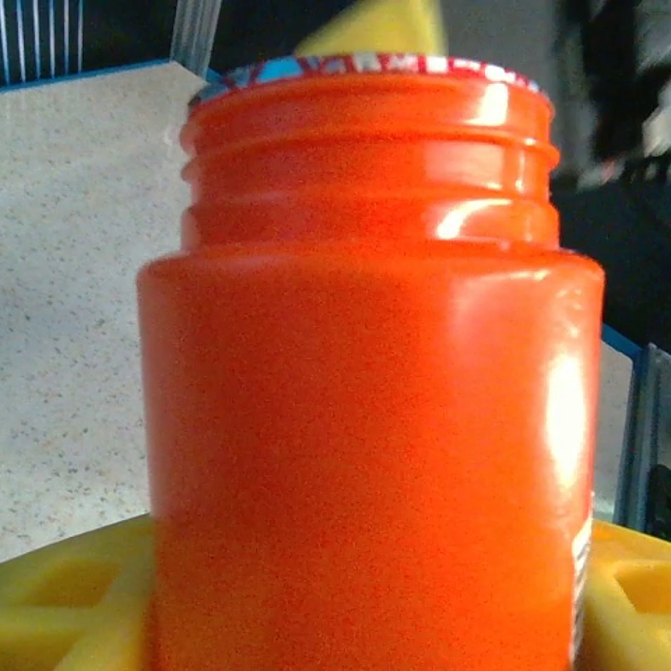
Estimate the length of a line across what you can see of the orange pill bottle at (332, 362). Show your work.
Real span ~ 4.9 cm
Endpoints: (143, 362), (599, 362)
Apparent span = 599 - 143 = 456 px
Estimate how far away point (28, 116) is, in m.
0.530
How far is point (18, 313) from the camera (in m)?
0.378
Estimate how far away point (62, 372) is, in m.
0.360
